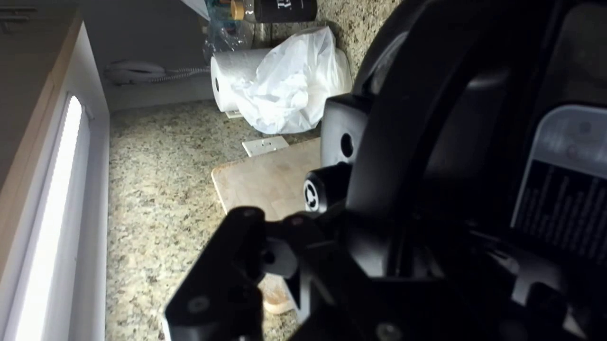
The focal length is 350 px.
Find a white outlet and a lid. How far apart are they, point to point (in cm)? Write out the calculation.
White outlet: at (262, 143), depth: about 91.3 cm
Lid: at (237, 14), depth: about 89.0 cm
Offset across the image: about 33.4 cm
Depth offset = 91.3 - 89.0 = 2.3 cm
Straight-line distance = sqrt(offset across the image^2 + depth offset^2) = sqrt(33.4^2 + 2.3^2) = 33.5 cm
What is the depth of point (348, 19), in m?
0.831
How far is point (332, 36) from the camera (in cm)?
85.4
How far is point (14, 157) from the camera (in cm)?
39.5
